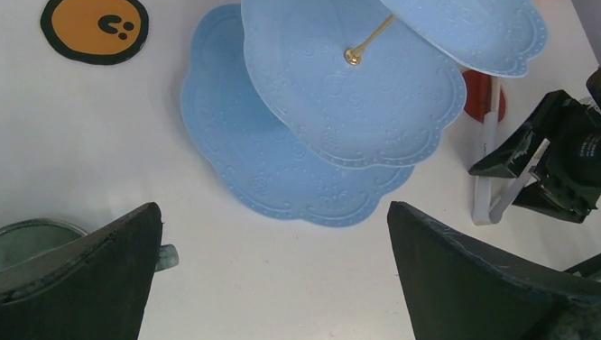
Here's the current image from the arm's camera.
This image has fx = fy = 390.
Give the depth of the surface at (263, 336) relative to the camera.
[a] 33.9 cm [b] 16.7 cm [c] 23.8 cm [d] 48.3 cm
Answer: a
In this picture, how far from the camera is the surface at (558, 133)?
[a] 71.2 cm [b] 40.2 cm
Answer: b
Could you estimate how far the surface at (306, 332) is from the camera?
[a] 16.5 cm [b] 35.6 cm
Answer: b
